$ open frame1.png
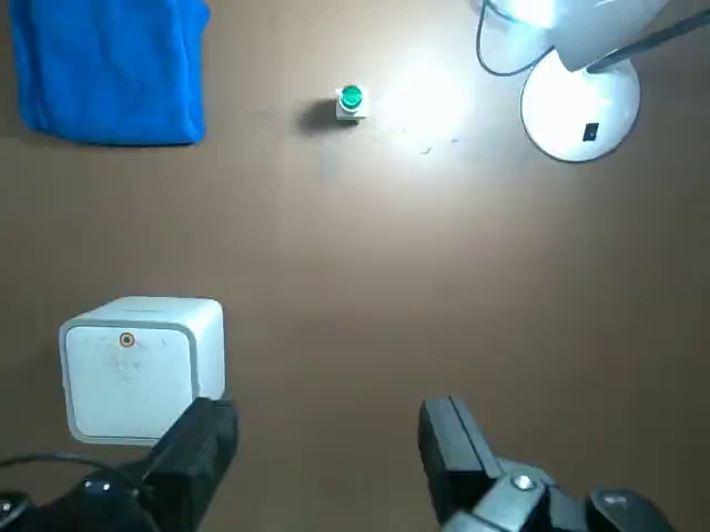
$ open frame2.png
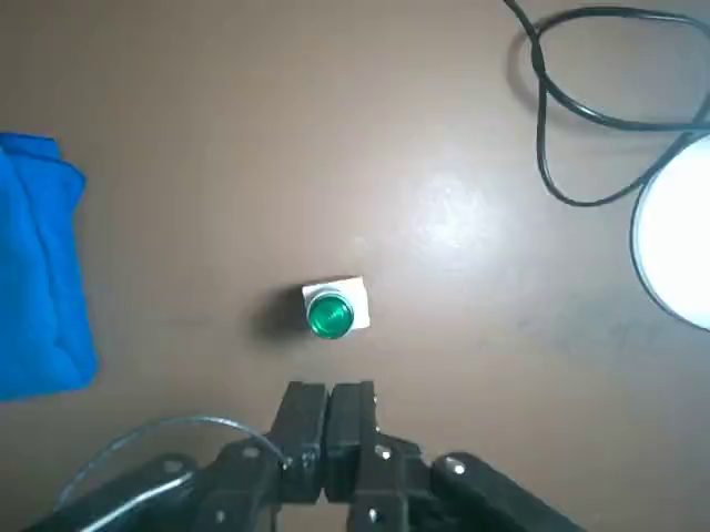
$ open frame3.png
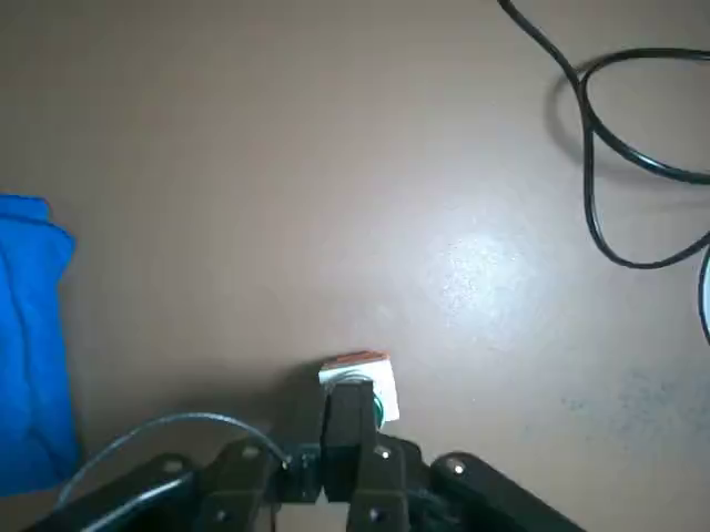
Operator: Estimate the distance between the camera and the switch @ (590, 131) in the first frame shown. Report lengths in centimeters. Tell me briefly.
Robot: Around 51.4 cm.
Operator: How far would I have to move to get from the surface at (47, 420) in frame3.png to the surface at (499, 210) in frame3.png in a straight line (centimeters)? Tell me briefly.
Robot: Close to 29.5 cm.
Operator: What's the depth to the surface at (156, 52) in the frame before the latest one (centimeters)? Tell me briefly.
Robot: Somewhere near 29.0 cm.
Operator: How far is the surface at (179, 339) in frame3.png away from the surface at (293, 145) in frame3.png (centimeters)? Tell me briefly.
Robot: About 13.8 cm apart.
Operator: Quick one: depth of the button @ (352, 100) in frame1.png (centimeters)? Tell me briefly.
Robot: Roughly 44.3 cm from the viewpoint.
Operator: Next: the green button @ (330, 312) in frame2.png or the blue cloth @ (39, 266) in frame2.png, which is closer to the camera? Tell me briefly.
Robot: That's the green button.
